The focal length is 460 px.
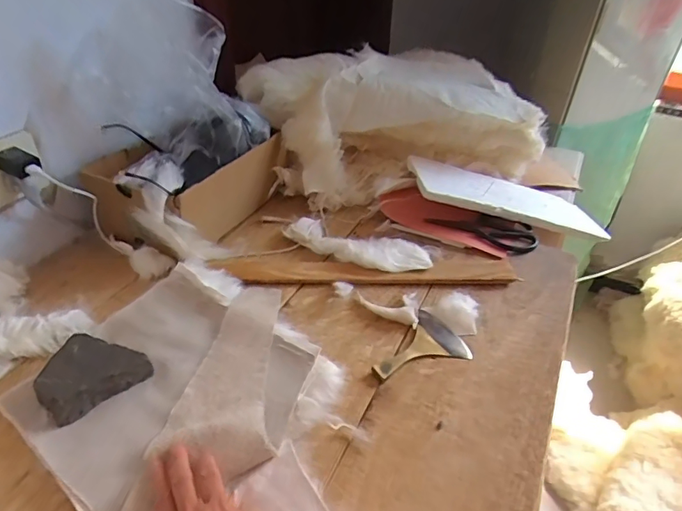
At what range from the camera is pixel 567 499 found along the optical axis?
1358 millimetres

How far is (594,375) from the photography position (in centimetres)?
177.2

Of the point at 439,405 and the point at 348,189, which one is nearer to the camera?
the point at 439,405

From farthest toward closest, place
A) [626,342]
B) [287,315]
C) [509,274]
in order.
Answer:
[626,342]
[509,274]
[287,315]

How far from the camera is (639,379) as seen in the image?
1685 mm

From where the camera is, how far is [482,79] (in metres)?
1.047

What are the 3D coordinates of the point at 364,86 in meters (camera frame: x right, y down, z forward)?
(0.045, -0.322, 0.877)

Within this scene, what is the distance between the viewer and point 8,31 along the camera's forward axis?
0.612 m

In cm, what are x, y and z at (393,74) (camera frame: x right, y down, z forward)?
(10.9, -37.8, 96.1)

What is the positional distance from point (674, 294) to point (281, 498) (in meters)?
1.729

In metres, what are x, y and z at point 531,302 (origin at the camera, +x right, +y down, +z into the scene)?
(0.287, 0.071, 0.695)

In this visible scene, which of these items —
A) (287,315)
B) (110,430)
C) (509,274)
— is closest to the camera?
(110,430)

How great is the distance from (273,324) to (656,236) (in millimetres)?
1969

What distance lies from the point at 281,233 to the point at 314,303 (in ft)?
0.566

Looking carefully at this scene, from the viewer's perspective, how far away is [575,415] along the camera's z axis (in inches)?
64.14

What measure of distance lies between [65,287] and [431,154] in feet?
2.461

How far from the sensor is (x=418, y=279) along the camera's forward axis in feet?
2.322

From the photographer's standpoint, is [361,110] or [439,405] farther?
[361,110]

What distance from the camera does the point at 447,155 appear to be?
1.018 m

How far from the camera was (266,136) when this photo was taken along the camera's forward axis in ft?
2.703

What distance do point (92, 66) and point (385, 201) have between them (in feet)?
1.677

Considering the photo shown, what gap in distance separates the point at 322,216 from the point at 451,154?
1.180 feet

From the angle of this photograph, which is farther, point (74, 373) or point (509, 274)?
point (509, 274)
